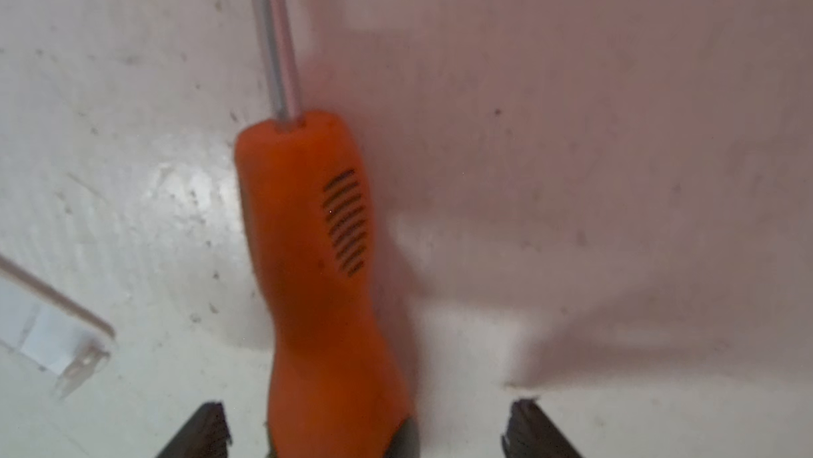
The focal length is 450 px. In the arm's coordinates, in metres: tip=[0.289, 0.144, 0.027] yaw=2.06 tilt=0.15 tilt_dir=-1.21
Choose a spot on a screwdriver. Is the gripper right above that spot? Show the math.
Screwdriver: pixel (307, 222)
Spot straight below the gripper: (363, 427)
Offset right in the image ≈ -0.007 m
Offset up in the image ≈ 0.051 m
Image right, in the arm's axes = (cos(yaw), sin(yaw)) = (cos(2.06), sin(2.06)) = (-0.470, 0.883)
Image up, in the arm's axes = (-sin(yaw), cos(yaw)) = (-0.883, -0.470)
Move = offset right · image right + offset up · image up = -0.007 · (-0.470, 0.883) + 0.051 · (-0.883, -0.470) = (-0.042, -0.030) m
Goal = tip + move = (0.289, 0.144) + (-0.042, -0.030) = (0.247, 0.114) m
Distance to move = √((-0.042)² + (-0.030)²) = 0.052 m
Lined up (within 0.02 m)? 0.052 ≥ 0.02, so no
